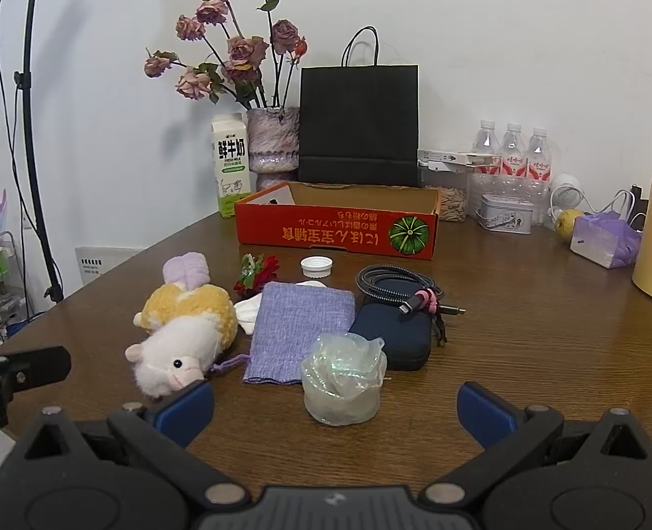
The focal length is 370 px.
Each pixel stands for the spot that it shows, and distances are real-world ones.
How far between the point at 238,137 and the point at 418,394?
2.230 feet

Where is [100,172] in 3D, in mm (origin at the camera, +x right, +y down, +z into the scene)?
(-758, -326, 1074)

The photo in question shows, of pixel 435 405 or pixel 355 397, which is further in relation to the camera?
pixel 435 405

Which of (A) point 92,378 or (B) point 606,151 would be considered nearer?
(A) point 92,378

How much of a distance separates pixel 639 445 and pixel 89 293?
586 millimetres

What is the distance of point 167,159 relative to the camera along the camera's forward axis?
3.265 feet

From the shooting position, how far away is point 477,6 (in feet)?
2.136

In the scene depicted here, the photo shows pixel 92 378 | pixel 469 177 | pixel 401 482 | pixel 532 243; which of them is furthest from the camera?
pixel 469 177

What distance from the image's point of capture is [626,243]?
50.8cm

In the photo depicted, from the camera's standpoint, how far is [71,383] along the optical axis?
0.281m

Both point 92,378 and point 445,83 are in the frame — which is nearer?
point 92,378

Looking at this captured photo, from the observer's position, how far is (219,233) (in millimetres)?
701

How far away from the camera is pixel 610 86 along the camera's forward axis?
61.5 cm

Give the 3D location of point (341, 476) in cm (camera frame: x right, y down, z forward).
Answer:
(0.9, 13.0, 20.3)

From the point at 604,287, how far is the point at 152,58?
0.985m

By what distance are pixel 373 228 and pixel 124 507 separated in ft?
1.711

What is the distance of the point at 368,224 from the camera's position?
21.56 inches

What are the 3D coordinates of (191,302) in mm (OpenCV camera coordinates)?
(-116, 31, 307)

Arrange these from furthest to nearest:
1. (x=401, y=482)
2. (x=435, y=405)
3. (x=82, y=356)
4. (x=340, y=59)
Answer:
1. (x=340, y=59)
2. (x=82, y=356)
3. (x=435, y=405)
4. (x=401, y=482)

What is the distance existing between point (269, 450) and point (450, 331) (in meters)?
0.220

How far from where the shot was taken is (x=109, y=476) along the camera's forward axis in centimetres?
5.1

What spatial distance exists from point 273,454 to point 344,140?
657mm

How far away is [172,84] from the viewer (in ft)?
2.990
